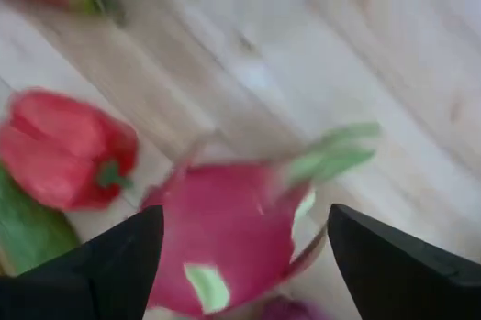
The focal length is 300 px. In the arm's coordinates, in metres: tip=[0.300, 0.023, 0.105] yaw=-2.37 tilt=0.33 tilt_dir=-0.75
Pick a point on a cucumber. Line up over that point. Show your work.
Cucumber: at (14, 215)
Going straight down, the gripper lands at: (239, 198)
Error right in the picture ≈ -0.148 m
Error up in the picture ≈ -0.017 m
Picture right, in the arm's axes = (cos(yaw), sin(yaw)) = (cos(-2.37), sin(-2.37)) = (-0.717, -0.697)
Picture up, in the arm's axes = (-sin(yaw), cos(yaw)) = (0.697, -0.717)
Move = error right × picture right + error up × picture up = -0.148 × (-0.717, -0.697) + (-0.017) × (0.697, -0.717) = (0.094, 0.115) m
New position = tip + move = (0.300, 0.023) + (0.094, 0.115) = (0.394, 0.138) m
Length of the move = √(0.094² + 0.115²) = 0.149 m
Lined up before moving (within 0.02 m)? 0.149 ≥ 0.02, so no
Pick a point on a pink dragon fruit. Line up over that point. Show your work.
Pink dragon fruit: at (229, 233)
Going straight down, the gripper lands at: (239, 198)
Error right in the picture ≈ -0.005 m
Error up in the picture ≈ -0.016 m
Picture right, in the arm's axes = (cos(yaw), sin(yaw)) = (cos(-2.37), sin(-2.37)) = (-0.717, -0.697)
Picture up, in the arm's axes = (-sin(yaw), cos(yaw)) = (0.697, -0.717)
Move = error right × picture right + error up × picture up = -0.005 × (-0.717, -0.697) + (-0.016) × (0.697, -0.717) = (-0.008, 0.015) m
New position = tip + move = (0.300, 0.023) + (-0.008, 0.015) = (0.292, 0.038) m
Length of the move = √((-0.008)² + 0.015²) = 0.017 m
Lined up before moving (within 0.02 m)? 0.017 < 0.02, so yes
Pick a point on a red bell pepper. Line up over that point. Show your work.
Red bell pepper: at (60, 150)
Going straight down, the gripper lands at: (239, 198)
Error right in the picture ≈ -0.102 m
Error up in the picture ≈ 0.025 m
Picture right, in the arm's axes = (cos(yaw), sin(yaw)) = (cos(-2.37), sin(-2.37)) = (-0.717, -0.697)
Picture up, in the arm's axes = (-sin(yaw), cos(yaw)) = (0.697, -0.717)
Move = error right × picture right + error up × picture up = -0.102 × (-0.717, -0.697) + 0.025 × (0.697, -0.717) = (0.091, 0.053) m
New position = tip + move = (0.300, 0.023) + (0.091, 0.053) = (0.391, 0.076) m
Length of the move = √(0.091² + 0.053²) = 0.105 m
Lined up before moving (within 0.02 m)? 0.105 ≥ 0.02, so no
